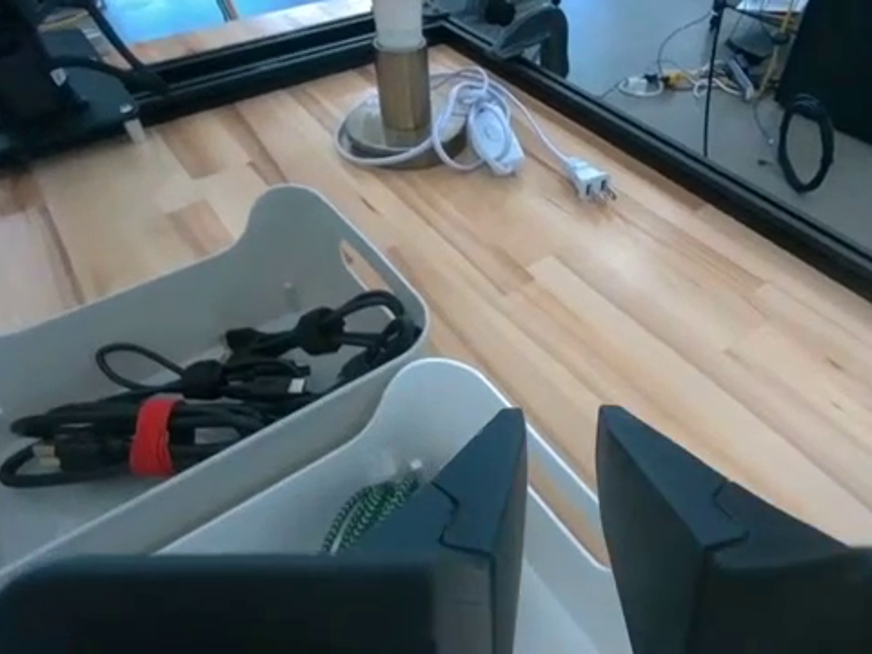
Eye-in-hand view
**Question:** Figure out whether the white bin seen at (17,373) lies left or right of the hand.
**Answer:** left

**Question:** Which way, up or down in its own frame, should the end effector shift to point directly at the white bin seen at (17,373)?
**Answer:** down

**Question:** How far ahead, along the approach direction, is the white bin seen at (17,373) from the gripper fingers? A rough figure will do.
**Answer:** 14 centimeters

